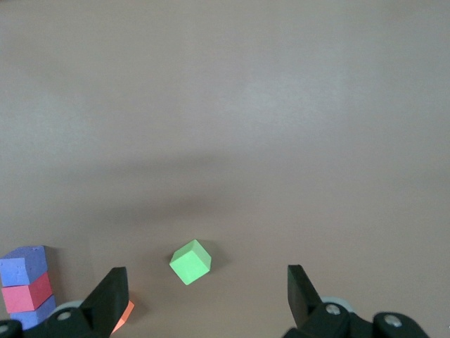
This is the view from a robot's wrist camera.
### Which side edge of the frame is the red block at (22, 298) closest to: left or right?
left

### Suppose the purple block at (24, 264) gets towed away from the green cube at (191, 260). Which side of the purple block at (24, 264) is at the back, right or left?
right

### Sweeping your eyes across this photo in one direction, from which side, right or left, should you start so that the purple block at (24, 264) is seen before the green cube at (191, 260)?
left

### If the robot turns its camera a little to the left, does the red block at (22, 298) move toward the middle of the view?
yes

